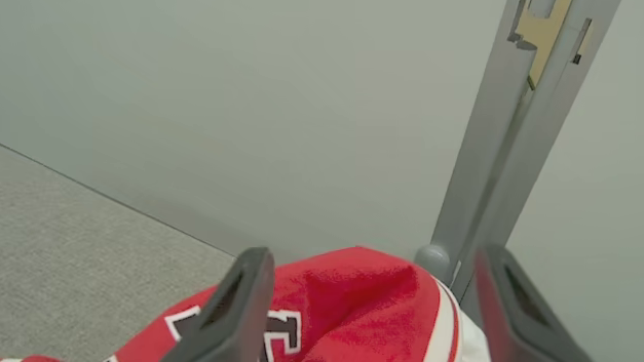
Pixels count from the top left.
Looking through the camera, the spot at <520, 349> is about 8.0 cm away.
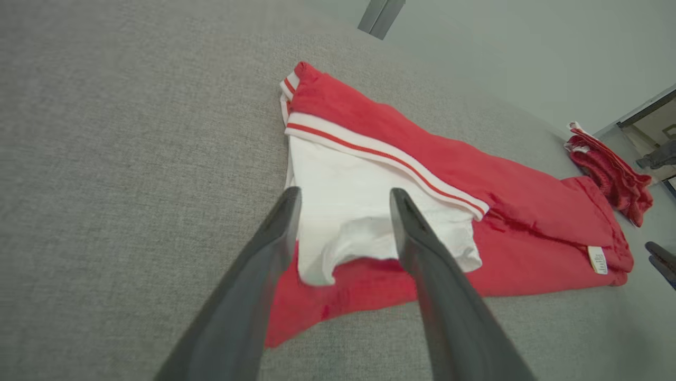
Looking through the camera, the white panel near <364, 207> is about 16.9 cm away.
